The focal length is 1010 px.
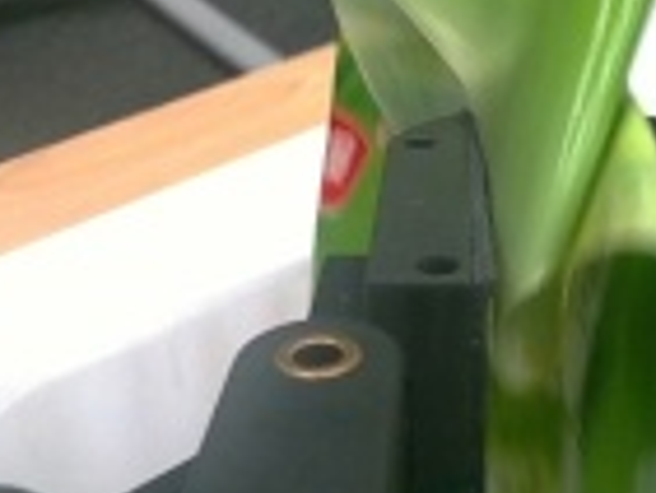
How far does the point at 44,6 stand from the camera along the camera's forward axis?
1.842 meters

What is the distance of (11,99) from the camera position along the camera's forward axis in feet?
5.286

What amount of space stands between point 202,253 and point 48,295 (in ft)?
0.166

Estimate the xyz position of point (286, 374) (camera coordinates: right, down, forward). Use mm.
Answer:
(-3, 9, 76)

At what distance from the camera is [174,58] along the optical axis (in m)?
1.715

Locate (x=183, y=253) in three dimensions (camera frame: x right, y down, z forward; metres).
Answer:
(-0.047, 0.002, 0.354)

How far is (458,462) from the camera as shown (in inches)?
3.35

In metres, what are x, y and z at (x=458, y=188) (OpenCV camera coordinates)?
(0.013, -0.006, 0.097)

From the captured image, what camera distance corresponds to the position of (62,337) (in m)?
0.321

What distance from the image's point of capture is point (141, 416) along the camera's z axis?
200mm

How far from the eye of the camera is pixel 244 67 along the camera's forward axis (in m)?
1.629

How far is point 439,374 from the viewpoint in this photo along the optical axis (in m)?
0.083

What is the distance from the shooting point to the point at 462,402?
0.274 ft
